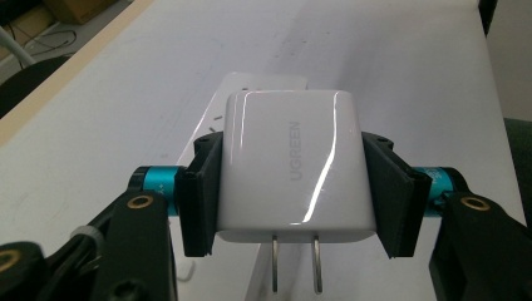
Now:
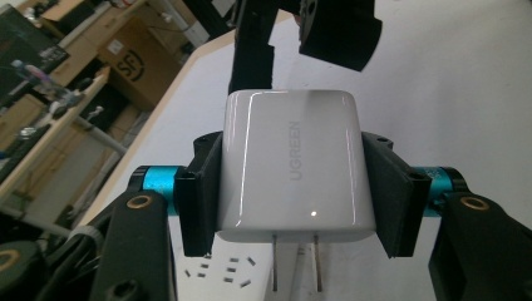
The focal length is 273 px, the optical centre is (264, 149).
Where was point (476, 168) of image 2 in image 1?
[431, 138]
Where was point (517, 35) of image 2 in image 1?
[471, 59]
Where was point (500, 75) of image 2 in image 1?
[456, 82]
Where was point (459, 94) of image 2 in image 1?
[428, 87]
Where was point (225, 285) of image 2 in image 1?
hidden
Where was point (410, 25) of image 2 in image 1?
[400, 25]
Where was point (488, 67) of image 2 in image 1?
[450, 74]
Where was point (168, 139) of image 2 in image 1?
[142, 55]
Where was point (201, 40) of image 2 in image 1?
out of view
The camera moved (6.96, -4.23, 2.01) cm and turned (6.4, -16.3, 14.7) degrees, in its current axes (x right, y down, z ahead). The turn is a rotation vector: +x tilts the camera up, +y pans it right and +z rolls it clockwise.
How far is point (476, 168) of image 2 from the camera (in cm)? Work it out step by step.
Match in image 1: (431, 138)
Lens distortion: small
Corrected for the turn = (431, 138) rotated by (-6.4, 16.3, -14.7) degrees = (554, 105)
Disparity in x = 554 − 476 = 78 px
Pixels from centre = 554 − 264 = 290 px
Depth = (focal length × move right − pixels from centre × move ahead) ÷ disparity = (273 × 6.96 − 290 × 2.01) ÷ 78 = (1900.08 − 582.9) ÷ 78 = 1317.18 ÷ 78 = 16.9 cm
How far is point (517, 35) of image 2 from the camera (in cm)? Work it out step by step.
Match in image 1: (471, 59)
Lens distortion: small
Corrected for the turn = (471, 59) rotated by (-6.4, 16.3, -14.7) degrees = (576, -3)
Disparity in x = 576 − 517 = 59 px
Pixels from centre = 576 − 264 = 312 px
Depth = (focal length × move right − pixels from centre × move ahead) ÷ disparity = (273 × 6.96 − 312 × 2.01) ÷ 59 = (1900.08 − 627.12) ÷ 59 = 1272.96 ÷ 59 = 21.6 cm
